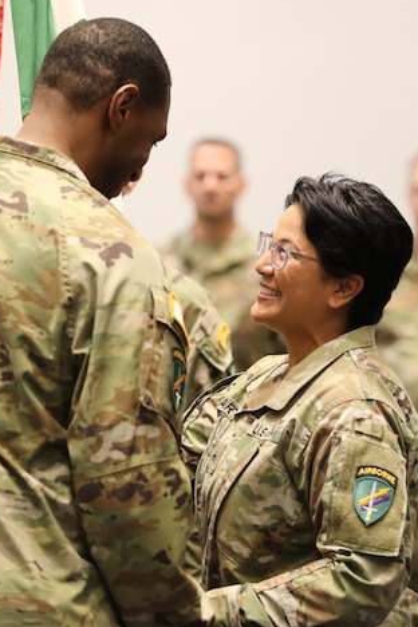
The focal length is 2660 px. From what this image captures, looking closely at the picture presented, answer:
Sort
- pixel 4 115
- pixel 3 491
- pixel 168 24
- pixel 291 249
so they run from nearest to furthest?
pixel 3 491
pixel 291 249
pixel 4 115
pixel 168 24

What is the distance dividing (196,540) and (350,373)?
55cm

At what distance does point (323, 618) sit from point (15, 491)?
2.00 feet

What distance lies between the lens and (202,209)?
353 inches

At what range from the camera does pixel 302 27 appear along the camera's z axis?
37.0 feet

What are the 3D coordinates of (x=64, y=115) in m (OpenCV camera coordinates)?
(-0.19, -0.26, 3.52)

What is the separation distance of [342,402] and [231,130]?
24.7 feet

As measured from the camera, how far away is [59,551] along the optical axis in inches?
130

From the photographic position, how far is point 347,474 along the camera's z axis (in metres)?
3.72

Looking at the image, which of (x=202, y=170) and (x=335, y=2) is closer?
(x=202, y=170)

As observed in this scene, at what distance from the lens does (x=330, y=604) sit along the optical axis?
145 inches

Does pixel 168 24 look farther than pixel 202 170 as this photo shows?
Yes

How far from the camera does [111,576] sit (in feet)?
10.9

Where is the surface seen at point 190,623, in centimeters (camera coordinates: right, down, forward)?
(-2, 40, 344)

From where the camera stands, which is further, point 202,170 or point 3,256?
point 202,170

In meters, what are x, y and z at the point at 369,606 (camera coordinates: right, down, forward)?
(0.22, 0.41, 3.72)

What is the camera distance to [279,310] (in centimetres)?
408

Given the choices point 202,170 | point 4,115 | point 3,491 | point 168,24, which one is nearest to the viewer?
point 3,491

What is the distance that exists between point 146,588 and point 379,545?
514 millimetres

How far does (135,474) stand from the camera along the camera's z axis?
3.28 metres

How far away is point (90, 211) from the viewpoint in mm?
3398

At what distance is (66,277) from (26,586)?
38cm

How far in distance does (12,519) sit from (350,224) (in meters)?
0.94
